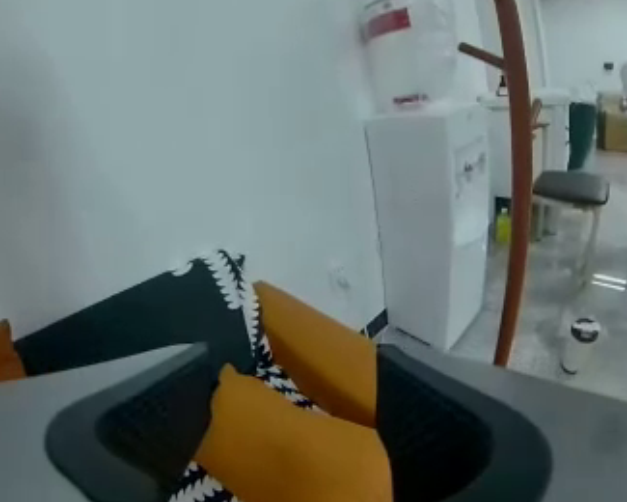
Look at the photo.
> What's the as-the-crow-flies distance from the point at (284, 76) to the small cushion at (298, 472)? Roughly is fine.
About 76 centimeters.
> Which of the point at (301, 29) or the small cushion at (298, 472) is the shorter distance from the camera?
The small cushion at (298, 472) is nearer the lens.
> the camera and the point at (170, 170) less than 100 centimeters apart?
Yes
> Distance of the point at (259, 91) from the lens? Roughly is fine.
Around 59 centimeters.
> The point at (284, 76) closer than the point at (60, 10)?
No
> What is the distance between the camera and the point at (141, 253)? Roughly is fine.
Estimated at 52 centimeters.
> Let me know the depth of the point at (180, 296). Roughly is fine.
Roughly 53 centimeters from the viewpoint.
